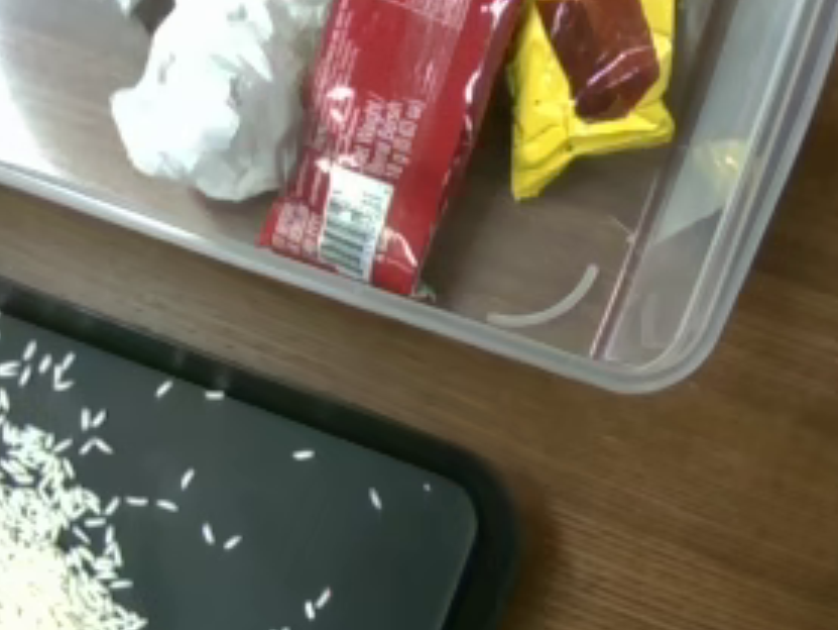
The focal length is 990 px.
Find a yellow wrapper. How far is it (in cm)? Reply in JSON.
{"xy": [594, 31], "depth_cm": 26.7}
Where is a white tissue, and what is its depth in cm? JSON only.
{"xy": [213, 107], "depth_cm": 24.5}
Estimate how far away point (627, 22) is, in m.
0.264
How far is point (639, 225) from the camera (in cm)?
31.0
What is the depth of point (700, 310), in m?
0.219
